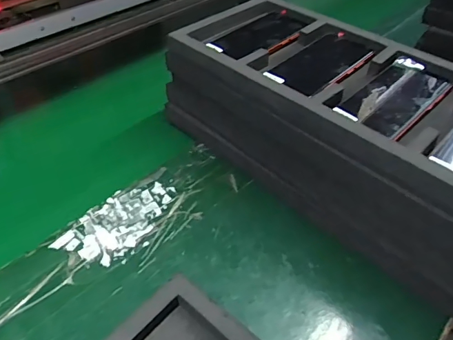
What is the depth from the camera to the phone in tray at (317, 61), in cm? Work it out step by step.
Edges: (264, 74), (371, 50)
Real span across the view ≈ 15.0 cm
Apparent span = sqrt((371 - 264)^2 + (74 - 50)^2) = 110 px
Focal length ≈ 420 px
Distance = focal length * real span / apparent span = 420 * 15.0 / 110 = 57.3 cm
